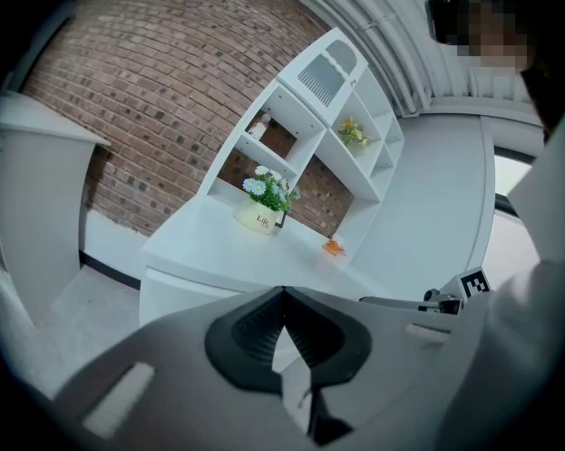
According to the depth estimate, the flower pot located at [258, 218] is 37.9 cm from the camera.
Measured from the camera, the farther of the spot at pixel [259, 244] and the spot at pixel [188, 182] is the spot at pixel [188, 182].
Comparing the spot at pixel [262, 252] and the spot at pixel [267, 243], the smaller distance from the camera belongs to the spot at pixel [262, 252].
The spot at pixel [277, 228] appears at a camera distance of 67.4 cm.
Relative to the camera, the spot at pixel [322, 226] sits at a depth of 114.5 cm.
